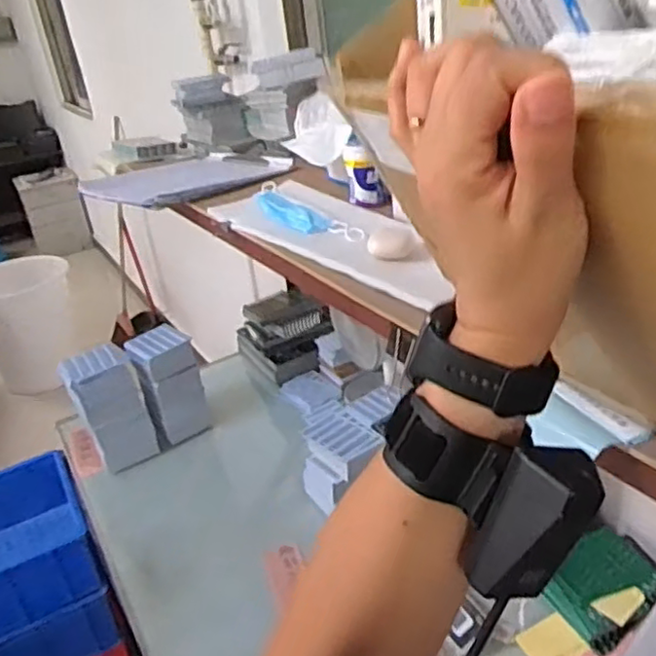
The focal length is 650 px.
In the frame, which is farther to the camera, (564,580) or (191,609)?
(191,609)

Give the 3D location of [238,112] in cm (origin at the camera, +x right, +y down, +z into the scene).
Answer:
(-18.4, -44.5, 134.3)

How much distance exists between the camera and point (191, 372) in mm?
1450

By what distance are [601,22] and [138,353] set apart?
127.6 cm

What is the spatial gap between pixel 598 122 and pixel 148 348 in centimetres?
136.8

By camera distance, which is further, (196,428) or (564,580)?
(196,428)

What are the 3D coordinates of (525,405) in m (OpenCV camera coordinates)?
(0.086, 0.034, 0.286)

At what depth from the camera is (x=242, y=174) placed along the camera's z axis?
1146mm

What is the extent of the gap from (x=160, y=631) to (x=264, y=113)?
94.0 cm

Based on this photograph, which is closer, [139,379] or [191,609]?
[191,609]

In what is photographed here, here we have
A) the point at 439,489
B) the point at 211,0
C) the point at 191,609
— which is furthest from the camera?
the point at 211,0

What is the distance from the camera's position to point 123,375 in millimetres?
1386

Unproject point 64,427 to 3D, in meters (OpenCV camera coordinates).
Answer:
(-0.633, 0.240, 1.570)

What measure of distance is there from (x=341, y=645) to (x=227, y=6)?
1724mm

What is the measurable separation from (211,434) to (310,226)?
844mm

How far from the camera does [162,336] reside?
1523 mm

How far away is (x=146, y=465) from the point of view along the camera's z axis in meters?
1.41

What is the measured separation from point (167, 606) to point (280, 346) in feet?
2.24

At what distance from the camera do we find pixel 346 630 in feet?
0.96

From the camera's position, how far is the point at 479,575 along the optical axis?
10.84 inches

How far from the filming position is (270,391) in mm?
1620

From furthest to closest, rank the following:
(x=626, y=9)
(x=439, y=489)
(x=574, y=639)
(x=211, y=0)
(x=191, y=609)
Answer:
(x=211, y=0), (x=191, y=609), (x=574, y=639), (x=626, y=9), (x=439, y=489)

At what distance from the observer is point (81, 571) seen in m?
1.36
